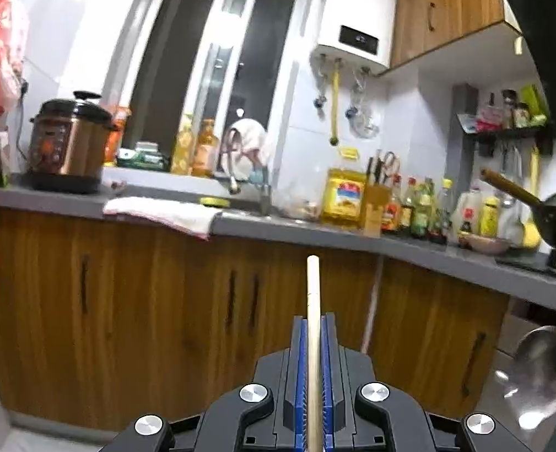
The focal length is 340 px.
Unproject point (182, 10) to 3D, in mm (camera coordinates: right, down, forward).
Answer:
(-509, -1078, 1411)

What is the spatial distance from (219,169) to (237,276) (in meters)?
0.689

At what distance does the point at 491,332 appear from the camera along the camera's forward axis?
552mm

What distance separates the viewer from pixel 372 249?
0.953m

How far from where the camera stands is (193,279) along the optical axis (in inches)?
33.82

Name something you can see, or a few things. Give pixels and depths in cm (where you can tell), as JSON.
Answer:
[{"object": "pressure cooker", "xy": [65, 143], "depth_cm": 81.1}, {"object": "thin wooden chopstick", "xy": [313, 288]}]

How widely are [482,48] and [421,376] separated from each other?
111.8 centimetres

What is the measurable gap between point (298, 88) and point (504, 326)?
1283 mm

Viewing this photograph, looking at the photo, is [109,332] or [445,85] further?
[445,85]

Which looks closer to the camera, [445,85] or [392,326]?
[392,326]

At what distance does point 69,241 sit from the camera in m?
0.761

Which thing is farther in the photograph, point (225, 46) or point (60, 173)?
point (225, 46)

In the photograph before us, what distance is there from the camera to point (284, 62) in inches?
62.83

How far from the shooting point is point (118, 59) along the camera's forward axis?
123.9 centimetres

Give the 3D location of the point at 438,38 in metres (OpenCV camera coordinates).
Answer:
(0.591, -0.735, 1.054)

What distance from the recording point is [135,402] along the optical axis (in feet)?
2.775

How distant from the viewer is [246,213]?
1.042 m

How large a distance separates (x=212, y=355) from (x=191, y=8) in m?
1.568
